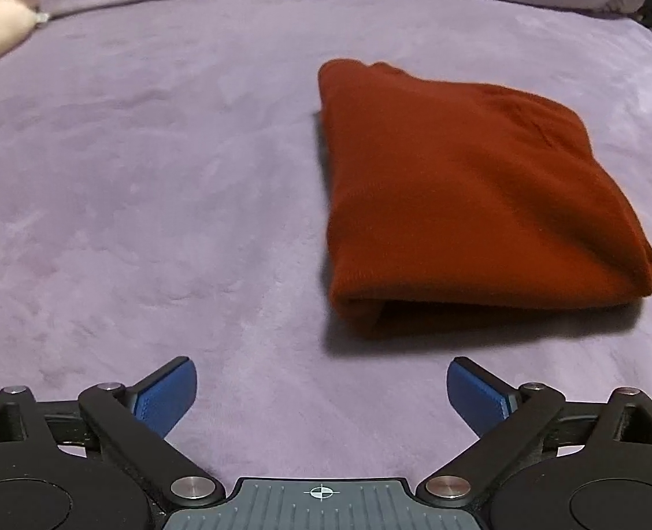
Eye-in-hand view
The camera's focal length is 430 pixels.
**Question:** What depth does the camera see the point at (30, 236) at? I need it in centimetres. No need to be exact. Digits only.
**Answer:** 30

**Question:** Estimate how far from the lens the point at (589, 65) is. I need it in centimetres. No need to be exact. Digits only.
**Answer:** 50

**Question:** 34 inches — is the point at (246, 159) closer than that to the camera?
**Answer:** Yes.

